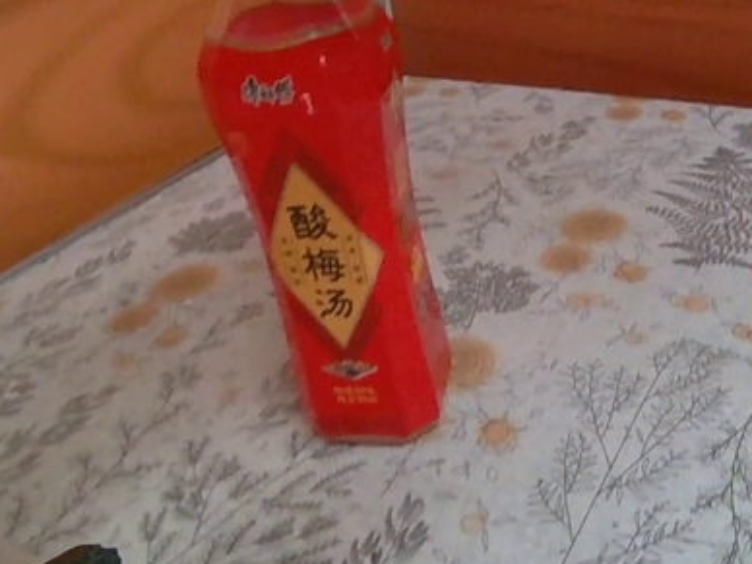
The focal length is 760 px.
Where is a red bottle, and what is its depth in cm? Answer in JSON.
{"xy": [299, 68], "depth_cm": 23.2}
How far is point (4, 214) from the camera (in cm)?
52.9
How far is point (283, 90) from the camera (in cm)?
23.5
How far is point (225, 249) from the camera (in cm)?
49.1
